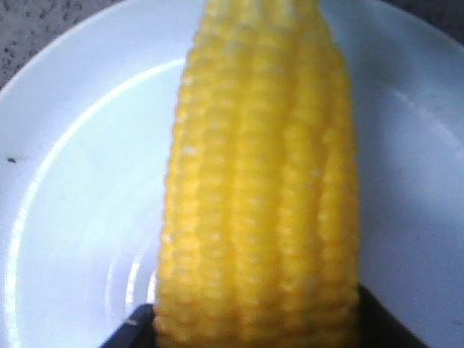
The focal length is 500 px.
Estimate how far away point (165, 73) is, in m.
0.148
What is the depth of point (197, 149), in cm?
10.1
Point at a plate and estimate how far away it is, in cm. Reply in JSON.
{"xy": [43, 249], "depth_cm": 16.1}
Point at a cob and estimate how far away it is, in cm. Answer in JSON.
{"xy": [257, 302], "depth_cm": 9.5}
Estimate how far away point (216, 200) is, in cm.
9.9
